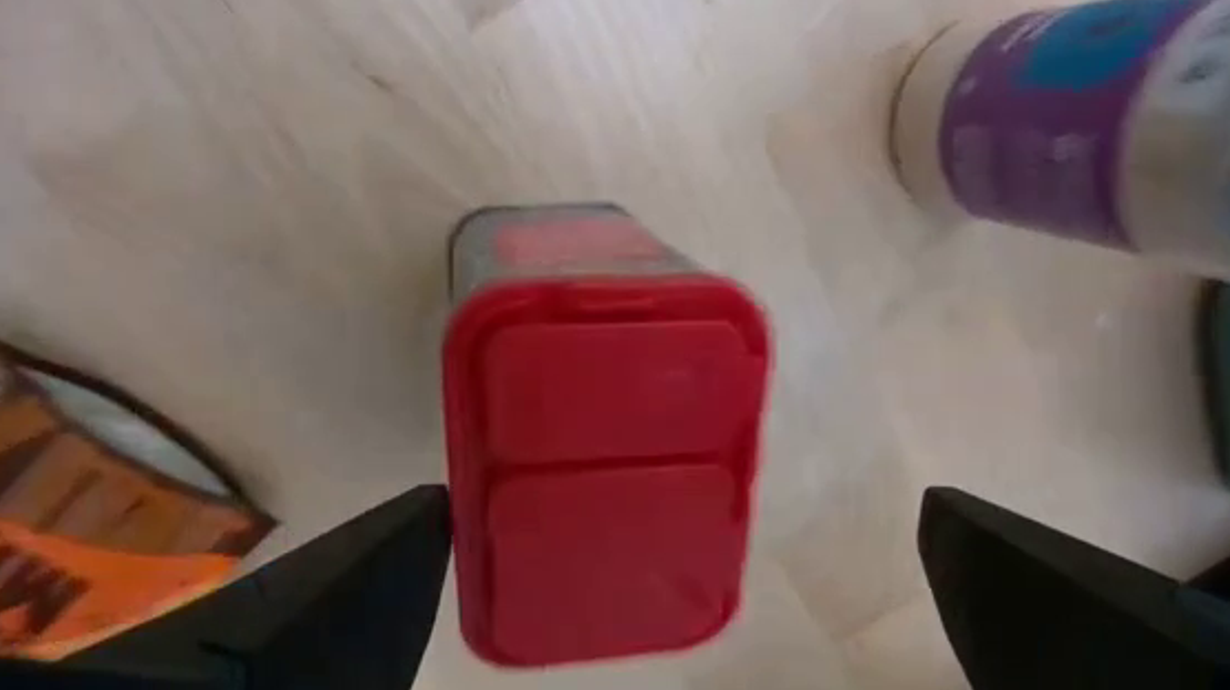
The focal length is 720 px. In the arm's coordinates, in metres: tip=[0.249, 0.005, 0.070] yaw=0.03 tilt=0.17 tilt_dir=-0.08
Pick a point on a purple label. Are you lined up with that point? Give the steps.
Purple label: pixel (1113, 120)
Going straight down, the gripper lands at: (685, 506)
Gap right in the picture ≈ 0.076 m
Gap up in the picture ≈ 0.056 m
Picture right, in the arm's axes = (cos(yaw), sin(yaw)) = (cos(0.03), sin(0.03)) = (1.000, 0.030)
Picture up, in the arm's axes = (-sin(yaw), cos(yaw)) = (-0.030, 1.000)
Move = gap right * picture right + gap up * picture up = 0.076 * (1.000, 0.030) + 0.056 * (-0.030, 1.000) = (0.074, 0.058) m
Goal = tip + move = (0.249, 0.005) + (0.074, 0.058) = (0.323, 0.063) m
Length of the move = sqrt(0.074^2 + 0.058^2) = 0.094 m
Lined up (within 0.02 m)? 0.094 >= 0.02, so no
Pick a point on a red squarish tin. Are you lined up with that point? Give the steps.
Red squarish tin: pixel (602, 465)
Going straight down, the gripper lands at: (685, 506)
Gap right in the picture ≈ -0.013 m
Gap up in the picture ≈ 0.008 m
Picture right, in the arm's axes = (cos(yaw), sin(yaw)) = (cos(0.03), sin(0.03)) = (1.000, 0.030)
Picture up, in the arm's axes = (-sin(yaw), cos(yaw)) = (-0.030, 1.000)
Move = gap right * picture right + gap up * picture up = -0.013 * (1.000, 0.030) + 0.008 * (-0.030, 1.000) = (-0.013, 0.008) m
Goal = tip + move = (0.249, 0.005) + (-0.013, 0.008) = (0.236, 0.013) m
Length of the move = sqrt((-0.013)^2 + 0.008^2) = 0.015 m
Lined up (within 0.02 m)? 0.015 < 0.02, so yes
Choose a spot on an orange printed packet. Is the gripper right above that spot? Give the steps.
Orange printed packet: pixel (38, 529)
Going straight down, the gripper lands at: (685, 506)
Gap right in the picture ≈ -0.129 m
Gap up in the picture ≈ -0.028 m
Picture right, in the arm's axes = (cos(yaw), sin(yaw)) = (cos(0.03), sin(0.03)) = (1.000, 0.030)
Picture up, in the arm's axes = (-sin(yaw), cos(yaw)) = (-0.030, 1.000)
Move = gap right * picture right + gap up * picture up = -0.129 * (1.000, 0.030) + (-0.028) * (-0.030, 1.000) = (-0.128, -0.032) m
Goal = tip + move = (0.249, 0.005) + (-0.128, -0.032) = (0.121, -0.027) m
Length of the move = sqrt((-0.128)^2 + (-0.032)^2) = 0.132 m
Lined up (within 0.02 m)? 0.132 >= 0.02, so no
